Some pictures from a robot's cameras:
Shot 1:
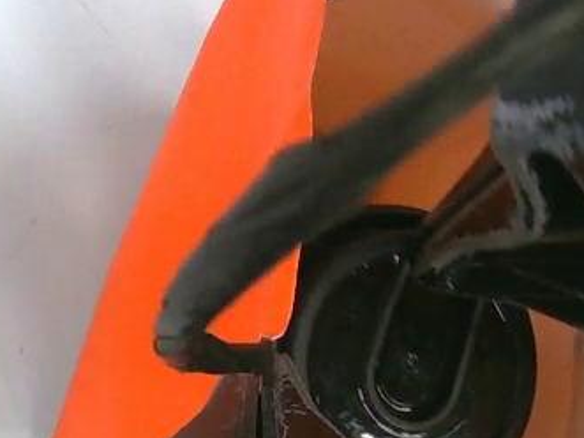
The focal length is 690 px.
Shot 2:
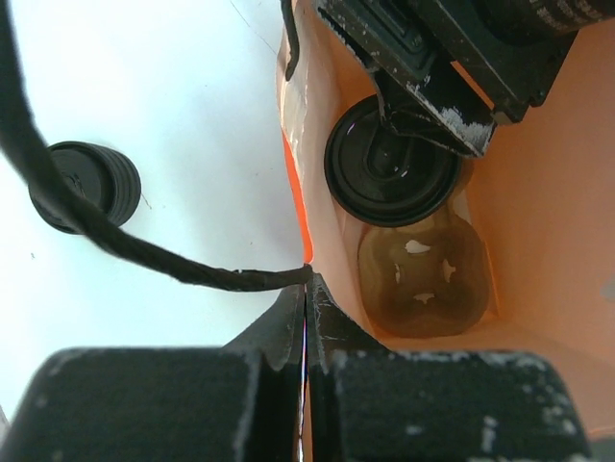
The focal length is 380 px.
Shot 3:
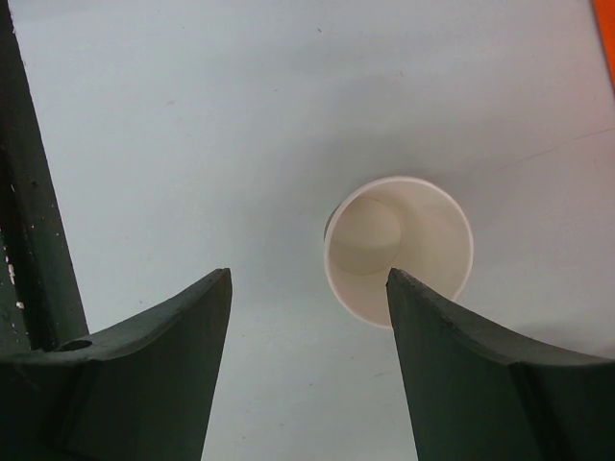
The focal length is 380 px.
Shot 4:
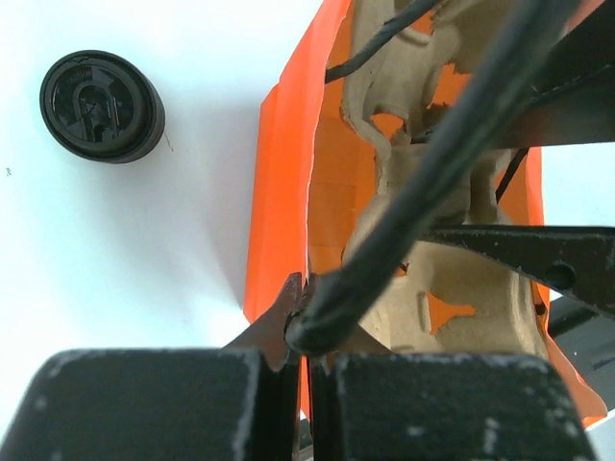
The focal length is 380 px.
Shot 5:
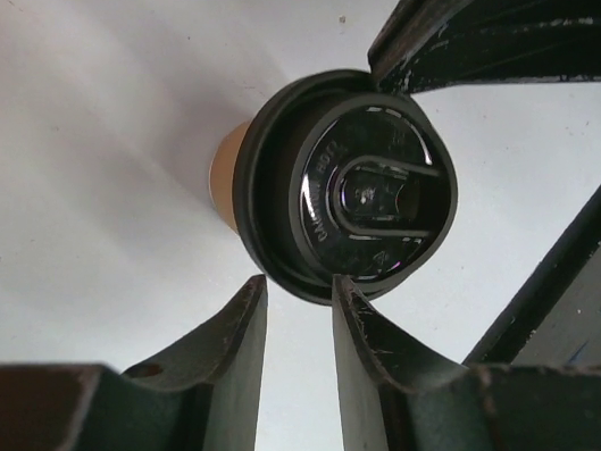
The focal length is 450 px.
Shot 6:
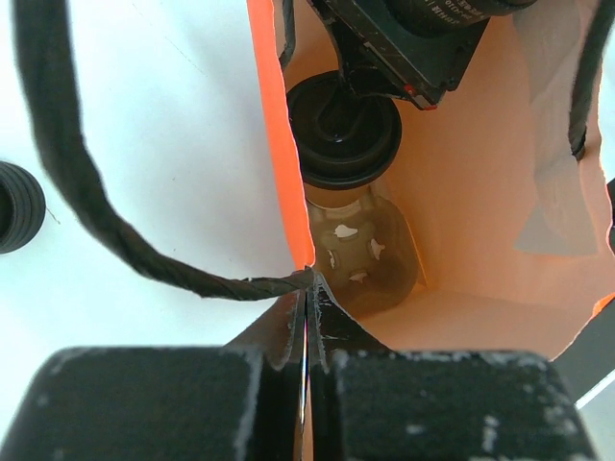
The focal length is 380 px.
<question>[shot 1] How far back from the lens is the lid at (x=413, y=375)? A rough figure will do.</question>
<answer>18 cm.</answer>
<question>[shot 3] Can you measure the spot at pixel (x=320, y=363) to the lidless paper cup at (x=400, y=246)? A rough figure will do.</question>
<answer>12 cm.</answer>
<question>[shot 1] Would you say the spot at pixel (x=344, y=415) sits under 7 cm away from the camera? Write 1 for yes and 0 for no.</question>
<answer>0</answer>
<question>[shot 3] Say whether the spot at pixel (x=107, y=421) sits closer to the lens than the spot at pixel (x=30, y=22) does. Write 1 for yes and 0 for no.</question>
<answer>1</answer>
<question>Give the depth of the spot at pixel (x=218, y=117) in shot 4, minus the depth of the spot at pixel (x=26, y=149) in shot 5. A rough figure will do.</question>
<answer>17 cm.</answer>
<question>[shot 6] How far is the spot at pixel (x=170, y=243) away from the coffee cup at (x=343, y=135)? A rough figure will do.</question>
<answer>21 cm.</answer>
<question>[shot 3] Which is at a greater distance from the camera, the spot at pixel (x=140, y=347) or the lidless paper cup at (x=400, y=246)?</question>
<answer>The lidless paper cup at (x=400, y=246).</answer>
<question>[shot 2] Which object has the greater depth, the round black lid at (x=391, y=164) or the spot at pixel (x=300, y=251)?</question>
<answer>The spot at pixel (x=300, y=251).</answer>
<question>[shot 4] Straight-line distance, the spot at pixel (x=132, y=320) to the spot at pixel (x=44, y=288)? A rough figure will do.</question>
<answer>8 cm.</answer>
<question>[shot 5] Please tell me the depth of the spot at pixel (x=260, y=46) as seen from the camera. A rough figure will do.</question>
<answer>24 cm.</answer>
